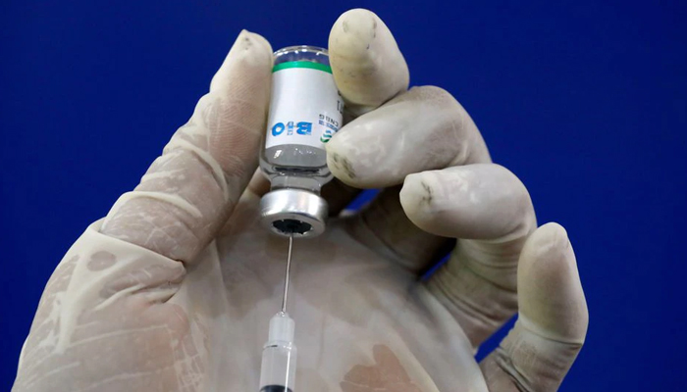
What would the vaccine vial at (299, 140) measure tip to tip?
It measures roughly 36 mm.
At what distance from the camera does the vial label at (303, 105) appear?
The vial label at (303, 105) sits about 248 mm away.
